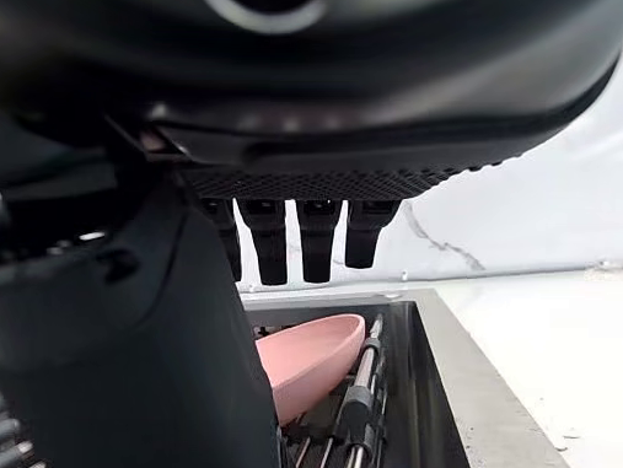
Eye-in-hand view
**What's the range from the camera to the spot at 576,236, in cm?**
about 43.6 cm

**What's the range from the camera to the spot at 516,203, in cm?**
about 45.0 cm

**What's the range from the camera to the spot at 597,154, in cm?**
about 42.6 cm

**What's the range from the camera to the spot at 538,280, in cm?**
about 38.9 cm

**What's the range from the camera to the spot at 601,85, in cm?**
about 6.6 cm

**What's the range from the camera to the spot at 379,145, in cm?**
about 6.4 cm

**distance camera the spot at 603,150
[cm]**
about 42.4 cm

